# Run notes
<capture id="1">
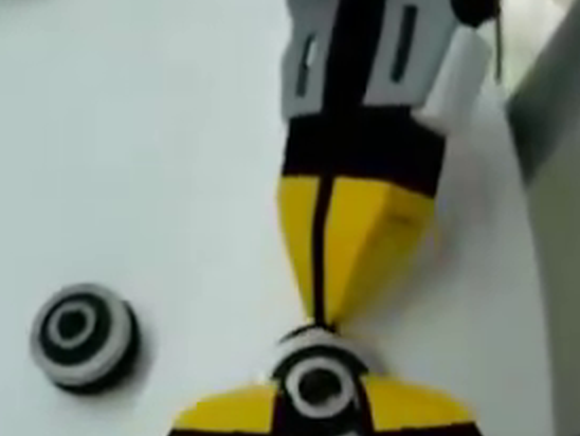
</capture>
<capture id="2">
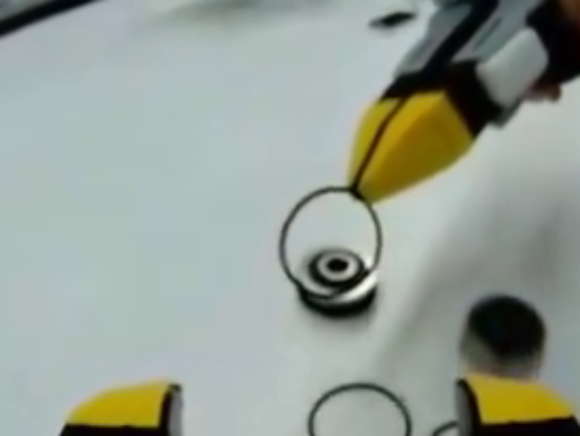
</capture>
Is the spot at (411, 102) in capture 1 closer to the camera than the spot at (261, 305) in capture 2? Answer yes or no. Yes.
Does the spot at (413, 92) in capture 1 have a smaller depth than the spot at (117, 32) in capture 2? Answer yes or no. Yes.
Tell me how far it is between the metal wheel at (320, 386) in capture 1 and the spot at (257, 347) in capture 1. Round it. 0.03 metres.
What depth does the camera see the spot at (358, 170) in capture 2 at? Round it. 0.18 metres.
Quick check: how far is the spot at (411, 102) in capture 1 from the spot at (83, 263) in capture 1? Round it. 0.16 metres.
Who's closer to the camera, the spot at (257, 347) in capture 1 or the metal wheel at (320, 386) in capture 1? The metal wheel at (320, 386) in capture 1.
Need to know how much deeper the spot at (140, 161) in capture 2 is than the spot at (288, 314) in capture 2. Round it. 0.13 metres.
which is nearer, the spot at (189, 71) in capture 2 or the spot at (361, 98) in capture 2 The spot at (361, 98) in capture 2.
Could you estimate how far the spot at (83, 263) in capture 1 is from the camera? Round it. 0.19 metres.
